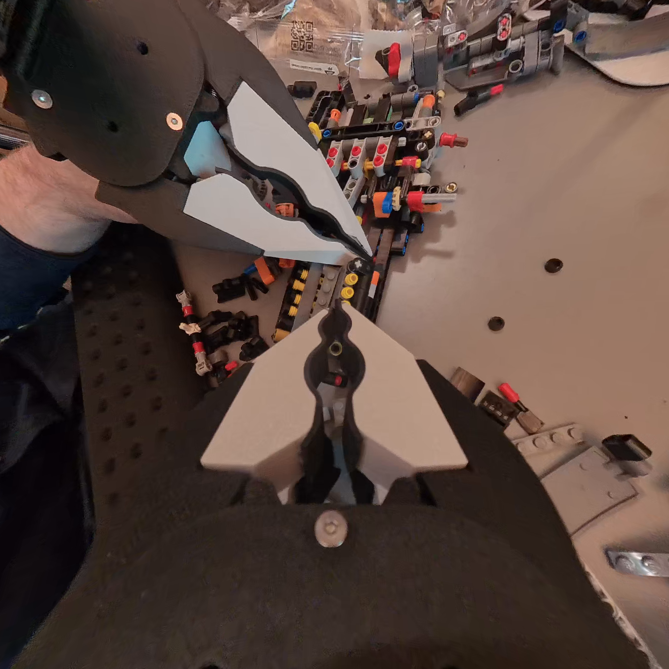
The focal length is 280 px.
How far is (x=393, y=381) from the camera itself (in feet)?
0.286

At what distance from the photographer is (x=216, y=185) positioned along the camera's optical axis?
13.1cm

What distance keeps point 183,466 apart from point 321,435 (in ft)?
0.109

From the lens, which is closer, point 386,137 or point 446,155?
point 386,137

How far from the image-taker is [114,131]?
0.114 meters

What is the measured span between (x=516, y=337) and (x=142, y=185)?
0.652 feet

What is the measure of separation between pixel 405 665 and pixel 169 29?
0.188 meters

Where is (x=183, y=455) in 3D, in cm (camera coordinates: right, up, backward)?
(-3.5, -2.8, -6.5)

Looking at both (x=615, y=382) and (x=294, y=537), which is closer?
(x=294, y=537)

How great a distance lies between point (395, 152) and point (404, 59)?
3.71 inches

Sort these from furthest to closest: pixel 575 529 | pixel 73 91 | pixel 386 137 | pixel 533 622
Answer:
pixel 386 137 → pixel 575 529 → pixel 73 91 → pixel 533 622

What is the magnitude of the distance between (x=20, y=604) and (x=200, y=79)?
436 mm

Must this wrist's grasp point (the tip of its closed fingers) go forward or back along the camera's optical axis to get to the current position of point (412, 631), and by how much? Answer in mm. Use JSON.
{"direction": "back", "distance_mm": 114}

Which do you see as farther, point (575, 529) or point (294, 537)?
point (575, 529)

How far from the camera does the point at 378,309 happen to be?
0.595 feet

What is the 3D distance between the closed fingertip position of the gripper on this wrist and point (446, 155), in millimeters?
142

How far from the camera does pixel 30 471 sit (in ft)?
0.855

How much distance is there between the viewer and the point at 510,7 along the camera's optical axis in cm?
19.0

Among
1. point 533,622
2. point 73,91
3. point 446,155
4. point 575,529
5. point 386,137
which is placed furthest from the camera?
point 446,155

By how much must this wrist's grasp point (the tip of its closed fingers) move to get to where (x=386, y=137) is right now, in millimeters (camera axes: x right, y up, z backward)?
(31, 104, -17)

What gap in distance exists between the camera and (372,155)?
0.176 metres

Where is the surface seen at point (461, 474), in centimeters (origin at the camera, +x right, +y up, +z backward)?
(2.8, -3.1, -6.2)

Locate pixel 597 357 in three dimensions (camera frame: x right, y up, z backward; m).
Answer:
(0.132, -0.012, -0.142)

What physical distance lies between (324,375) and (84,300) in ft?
0.806

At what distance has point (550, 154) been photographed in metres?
0.175

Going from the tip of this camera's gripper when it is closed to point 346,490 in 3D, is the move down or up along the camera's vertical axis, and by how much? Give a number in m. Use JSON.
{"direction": "down", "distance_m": 0.103}

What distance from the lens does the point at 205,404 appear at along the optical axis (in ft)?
0.257
